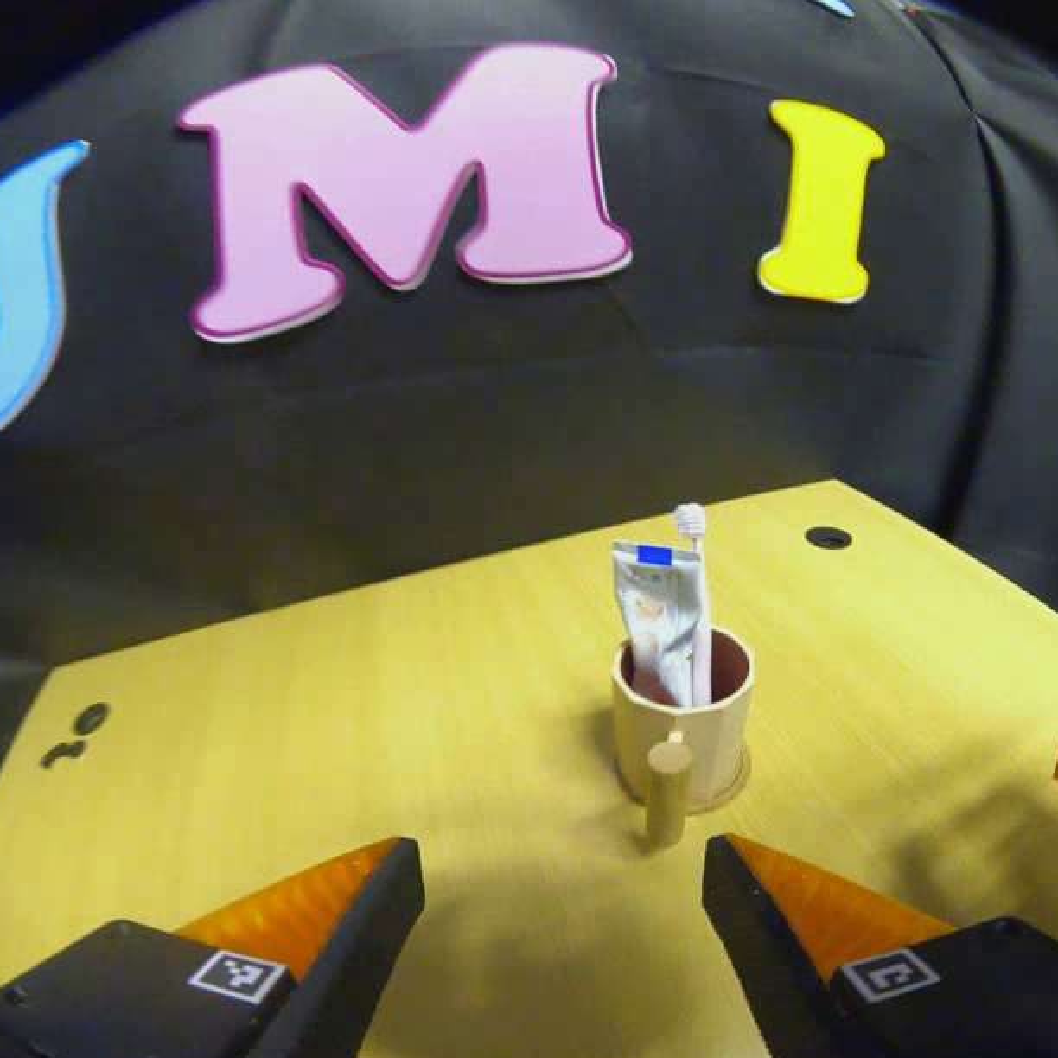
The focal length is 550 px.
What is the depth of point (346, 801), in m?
0.272
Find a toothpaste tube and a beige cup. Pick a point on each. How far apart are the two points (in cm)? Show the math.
Toothpaste tube: at (662, 676), depth: about 22.1 cm
Beige cup: at (709, 725), depth: about 21.3 cm
Difference in the image plane: about 2.9 cm
Depth difference = 22.1 - 21.3 = 0.8 cm
Distance = sqrt(difference in the image plane^2 + depth difference^2) = sqrt(2.9^2 + 0.8^2) = 3.0 cm
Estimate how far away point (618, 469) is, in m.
0.497
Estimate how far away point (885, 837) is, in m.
0.214
